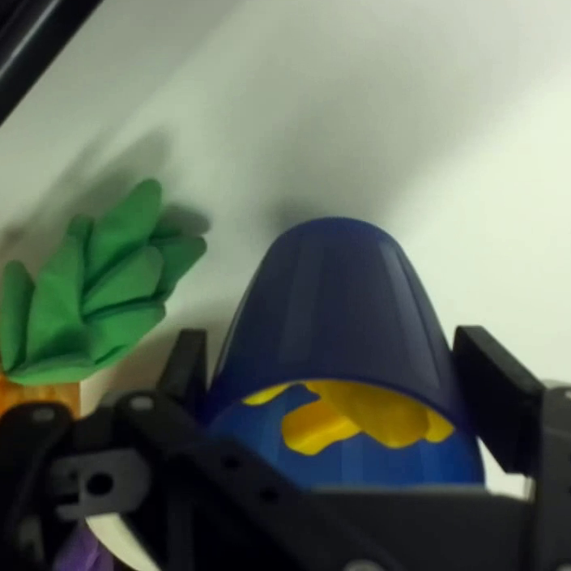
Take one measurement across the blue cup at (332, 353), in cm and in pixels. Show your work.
True span ≈ 5.7 cm
Opposite edges: (221, 353), (449, 353)
Apparent span = 449 − 221 = 228 px
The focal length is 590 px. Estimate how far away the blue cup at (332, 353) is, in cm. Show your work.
Depth = focal length × true span / apparent span = 590 × 5.7 / 228 = 14.8 cm
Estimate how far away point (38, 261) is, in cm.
23.3
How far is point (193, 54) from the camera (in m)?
0.181
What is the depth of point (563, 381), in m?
0.261
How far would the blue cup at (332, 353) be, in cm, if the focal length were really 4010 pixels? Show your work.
Depth = focal length × true span / apparent span = 4010 × 5.7 / 228 = 100.2 cm
